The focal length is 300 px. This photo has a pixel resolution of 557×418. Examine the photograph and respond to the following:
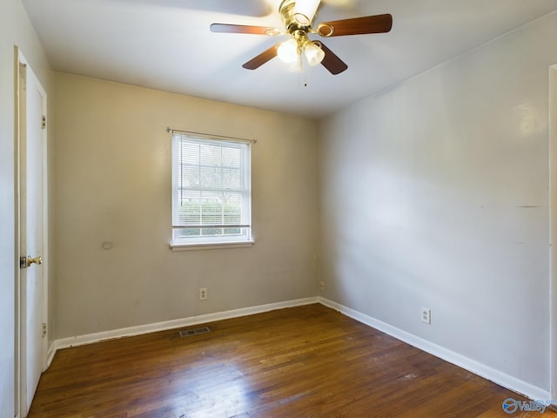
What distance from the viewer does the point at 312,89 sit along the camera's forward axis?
3084 mm

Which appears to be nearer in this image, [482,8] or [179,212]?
[482,8]

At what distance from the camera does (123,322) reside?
2.94 meters

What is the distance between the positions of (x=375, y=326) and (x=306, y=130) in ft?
8.49

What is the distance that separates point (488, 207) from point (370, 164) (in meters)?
1.29

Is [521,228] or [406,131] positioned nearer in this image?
[521,228]

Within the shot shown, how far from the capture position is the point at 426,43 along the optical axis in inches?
88.4

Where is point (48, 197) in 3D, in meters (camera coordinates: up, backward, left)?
(0.10, -2.46, 1.92)

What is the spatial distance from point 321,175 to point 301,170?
287mm

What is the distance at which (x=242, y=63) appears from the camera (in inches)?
100

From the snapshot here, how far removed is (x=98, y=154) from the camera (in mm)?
2867

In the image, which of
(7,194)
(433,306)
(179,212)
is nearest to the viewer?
(7,194)

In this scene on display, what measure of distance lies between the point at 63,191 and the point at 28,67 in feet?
4.03

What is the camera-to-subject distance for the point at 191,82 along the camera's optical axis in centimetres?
292

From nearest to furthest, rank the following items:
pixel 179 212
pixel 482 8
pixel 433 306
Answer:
pixel 482 8 < pixel 433 306 < pixel 179 212

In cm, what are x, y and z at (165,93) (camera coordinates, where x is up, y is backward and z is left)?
(123, -316, 121)

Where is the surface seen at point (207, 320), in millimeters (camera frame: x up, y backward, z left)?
(-1250, -3328, 799)

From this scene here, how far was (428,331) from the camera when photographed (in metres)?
2.64

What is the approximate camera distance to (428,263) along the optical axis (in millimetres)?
2650

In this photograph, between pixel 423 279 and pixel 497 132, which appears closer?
pixel 497 132

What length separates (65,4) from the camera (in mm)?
1849

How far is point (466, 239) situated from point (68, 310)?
3.53 meters

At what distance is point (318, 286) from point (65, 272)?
2904 millimetres
